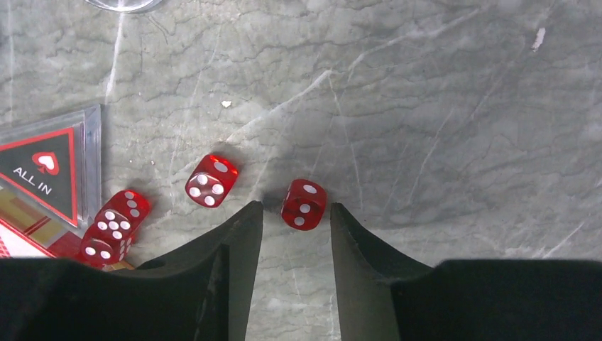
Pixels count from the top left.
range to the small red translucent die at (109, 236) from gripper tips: 90 millimeters
